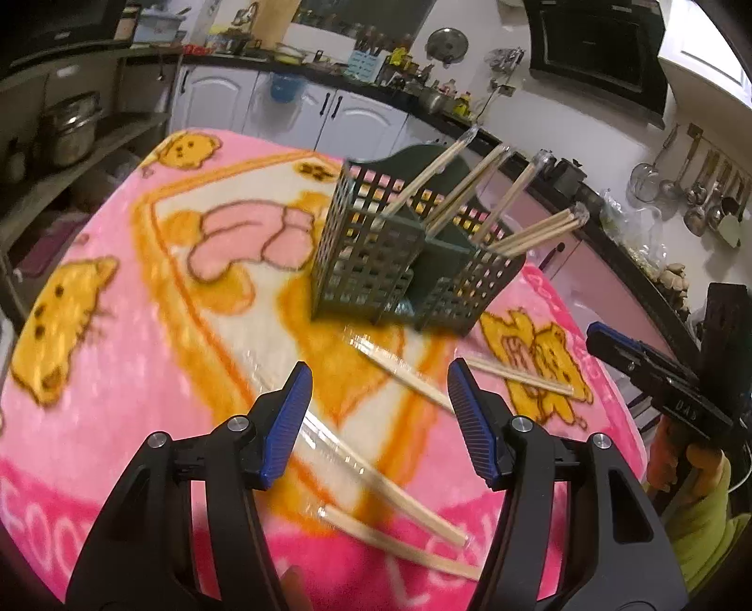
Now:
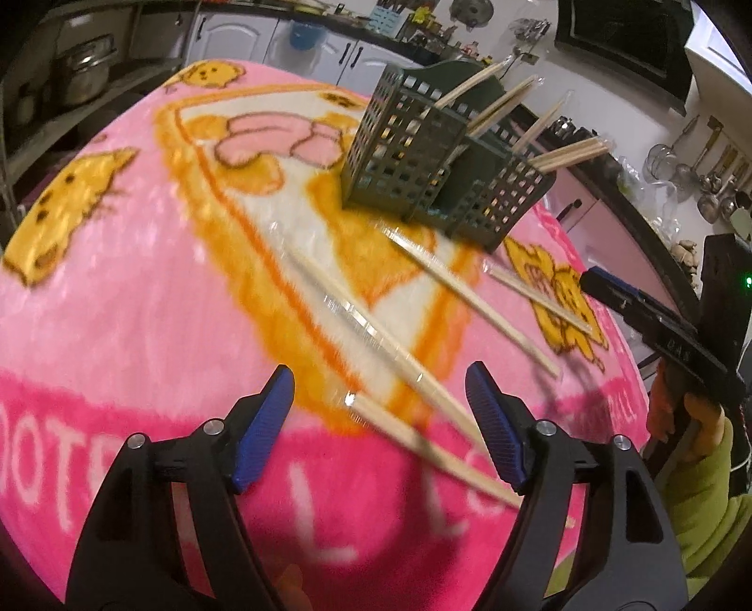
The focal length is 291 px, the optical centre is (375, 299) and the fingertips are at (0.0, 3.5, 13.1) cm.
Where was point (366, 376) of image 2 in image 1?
[335, 490]
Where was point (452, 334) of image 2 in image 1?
[417, 438]
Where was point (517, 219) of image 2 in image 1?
[489, 301]
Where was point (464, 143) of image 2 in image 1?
[423, 247]
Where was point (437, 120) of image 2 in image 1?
[394, 231]
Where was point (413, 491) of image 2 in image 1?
[379, 576]
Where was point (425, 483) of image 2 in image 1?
[389, 569]
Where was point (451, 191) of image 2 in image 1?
[418, 286]
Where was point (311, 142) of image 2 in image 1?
[283, 237]
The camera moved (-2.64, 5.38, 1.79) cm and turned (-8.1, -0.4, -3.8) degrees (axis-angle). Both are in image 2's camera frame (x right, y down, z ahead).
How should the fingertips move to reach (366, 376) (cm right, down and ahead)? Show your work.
Match in image 1: (335, 490)
Lens distortion: too large to triangulate
Depth by eye ≈ 14.9 cm
Right of the camera = (x − centre x) × depth / focal length = (366 − 375) × 14.9 / 291 = -0.5 cm
Down from the camera = (y − centre y) × depth / focal length = (376 − 299) × 14.9 / 291 = 3.9 cm
Offset = (right, down, depth) − fingertips = (-0.5, 3.9, 14.9) − (0.0, 3.5, 13.1) = (-0.5, 0.4, 1.8) cm
Between the fingers? no
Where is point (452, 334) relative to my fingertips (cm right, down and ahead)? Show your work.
Match in image 1: (417, 438)
Lens distortion: too large to triangulate
Depth by eye ≈ 19.5 cm
Right of the camera ≈ 5.3 cm
Down from the camera ≈ 2.4 cm
Offset = (right, down, depth) − fingertips = (5.3, 2.4, 19.5) − (0.0, 3.5, 13.1) = (5.3, -1.1, 6.4) cm
Between the fingers? no
